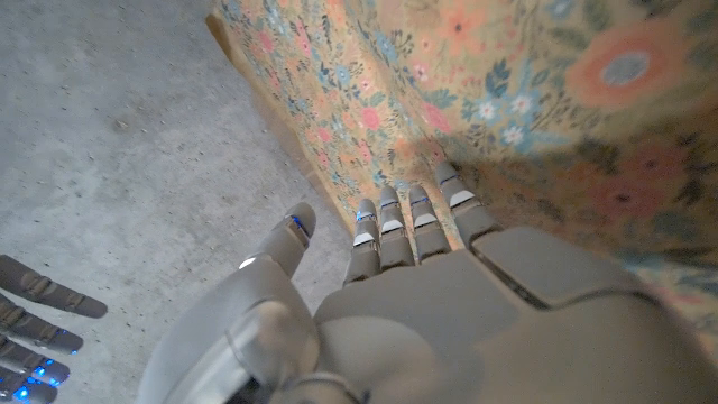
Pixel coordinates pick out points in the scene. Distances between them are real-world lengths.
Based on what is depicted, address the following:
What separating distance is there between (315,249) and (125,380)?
48.6 centimetres

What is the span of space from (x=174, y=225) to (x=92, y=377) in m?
0.327

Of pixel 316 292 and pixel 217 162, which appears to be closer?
pixel 217 162

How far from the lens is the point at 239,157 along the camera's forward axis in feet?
2.049

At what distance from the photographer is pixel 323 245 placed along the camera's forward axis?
70.1 centimetres

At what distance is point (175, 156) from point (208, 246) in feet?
0.672

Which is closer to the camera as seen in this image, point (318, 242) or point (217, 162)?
point (217, 162)

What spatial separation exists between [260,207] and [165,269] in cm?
24.4

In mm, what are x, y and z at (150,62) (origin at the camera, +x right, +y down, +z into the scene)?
(-456, -301, 562)

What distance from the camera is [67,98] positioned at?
1.685 ft

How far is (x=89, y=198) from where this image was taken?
52.6cm

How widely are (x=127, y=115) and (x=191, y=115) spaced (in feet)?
0.397

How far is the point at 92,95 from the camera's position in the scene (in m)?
0.527

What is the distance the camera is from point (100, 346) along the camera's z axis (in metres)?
0.533

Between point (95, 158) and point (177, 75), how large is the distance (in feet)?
0.776

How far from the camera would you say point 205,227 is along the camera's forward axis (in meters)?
0.601

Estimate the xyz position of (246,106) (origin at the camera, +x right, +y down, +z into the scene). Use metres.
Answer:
(-0.271, -0.236, 0.630)

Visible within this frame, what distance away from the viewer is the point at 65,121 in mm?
512

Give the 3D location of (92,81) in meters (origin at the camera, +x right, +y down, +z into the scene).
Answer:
(-0.549, -0.245, 0.527)

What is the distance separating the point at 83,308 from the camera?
0.257 metres
